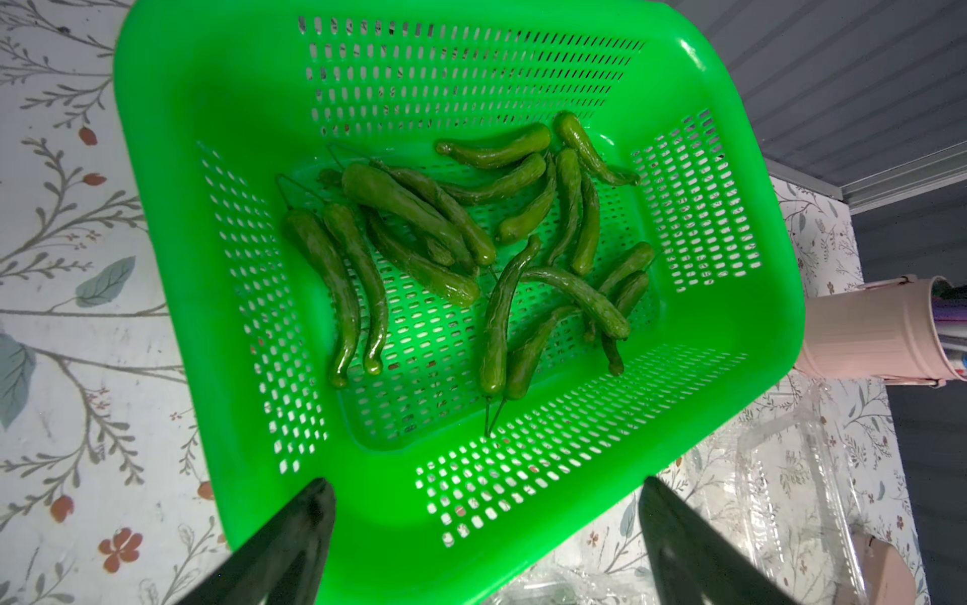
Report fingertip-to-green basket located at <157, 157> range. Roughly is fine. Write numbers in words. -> One hundred forty-nine millimetres.
